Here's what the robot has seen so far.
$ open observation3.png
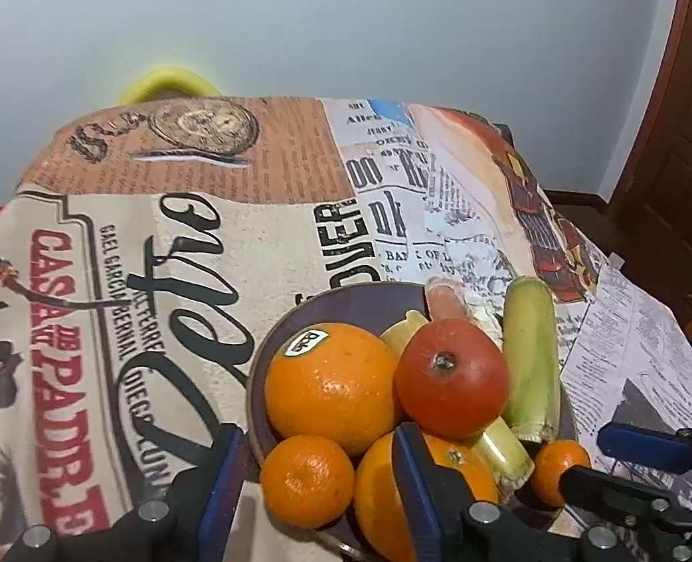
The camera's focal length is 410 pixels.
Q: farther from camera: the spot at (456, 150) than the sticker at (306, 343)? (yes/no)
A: yes
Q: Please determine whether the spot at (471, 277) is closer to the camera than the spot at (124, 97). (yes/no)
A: yes
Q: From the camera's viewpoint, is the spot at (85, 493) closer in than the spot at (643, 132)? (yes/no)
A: yes
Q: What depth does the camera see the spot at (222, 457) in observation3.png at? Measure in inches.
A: 3.7 inches
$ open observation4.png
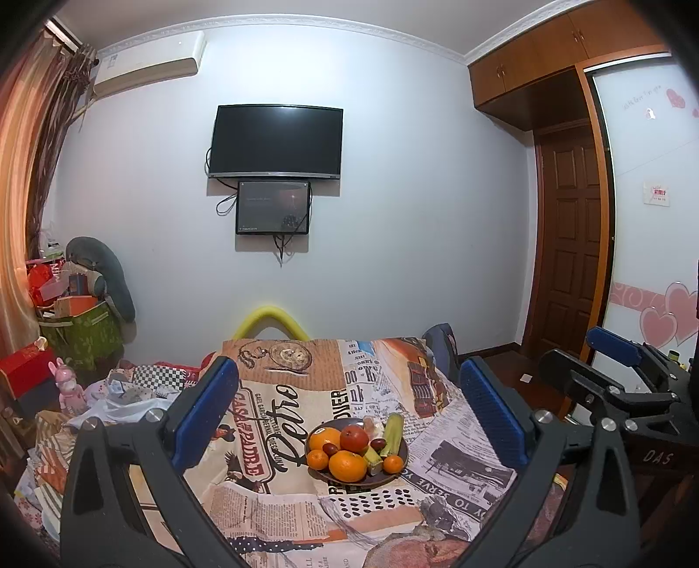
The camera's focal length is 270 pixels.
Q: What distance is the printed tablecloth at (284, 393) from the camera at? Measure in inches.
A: 24.1 inches
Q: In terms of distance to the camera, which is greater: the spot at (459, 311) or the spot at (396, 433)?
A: the spot at (459, 311)
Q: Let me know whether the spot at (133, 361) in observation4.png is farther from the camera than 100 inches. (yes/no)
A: no
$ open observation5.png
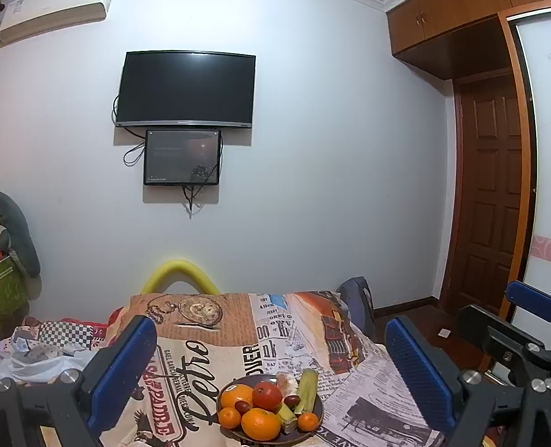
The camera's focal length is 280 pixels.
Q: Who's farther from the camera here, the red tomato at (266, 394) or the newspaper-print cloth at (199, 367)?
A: the newspaper-print cloth
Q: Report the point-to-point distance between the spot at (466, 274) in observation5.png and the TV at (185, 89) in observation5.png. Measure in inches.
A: 94.0 inches
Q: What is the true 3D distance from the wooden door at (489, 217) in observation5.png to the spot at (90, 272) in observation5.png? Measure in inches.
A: 107.1 inches
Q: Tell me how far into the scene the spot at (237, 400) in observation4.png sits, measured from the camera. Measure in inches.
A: 21.6 inches
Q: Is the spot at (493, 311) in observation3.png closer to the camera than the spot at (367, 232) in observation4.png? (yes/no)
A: yes
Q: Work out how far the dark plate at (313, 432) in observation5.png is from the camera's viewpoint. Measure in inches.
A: 14.6 inches
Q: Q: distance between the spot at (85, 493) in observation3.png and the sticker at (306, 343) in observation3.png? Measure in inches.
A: 5.4 inches
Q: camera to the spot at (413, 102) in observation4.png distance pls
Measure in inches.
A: 58.6 inches
